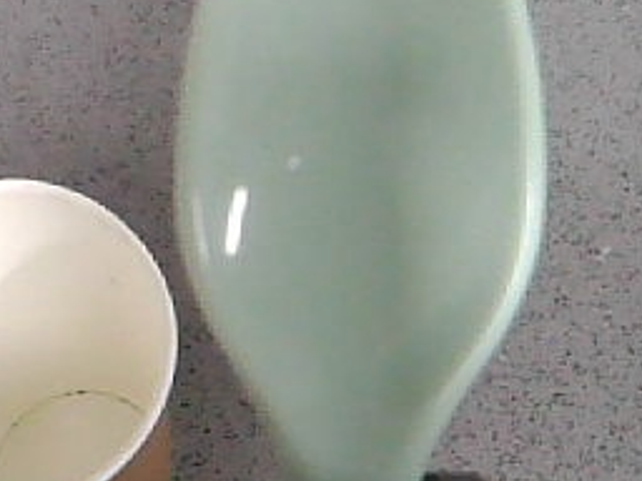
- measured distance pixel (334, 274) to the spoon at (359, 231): 0.005m.
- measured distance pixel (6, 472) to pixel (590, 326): 0.211m.
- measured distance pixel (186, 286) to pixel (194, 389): 0.038m.
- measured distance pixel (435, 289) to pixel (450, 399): 0.011m.
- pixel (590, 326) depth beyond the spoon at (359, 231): 0.321m.
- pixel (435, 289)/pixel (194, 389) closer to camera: Pixel (435, 289).
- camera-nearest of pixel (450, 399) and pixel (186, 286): Pixel (450, 399).
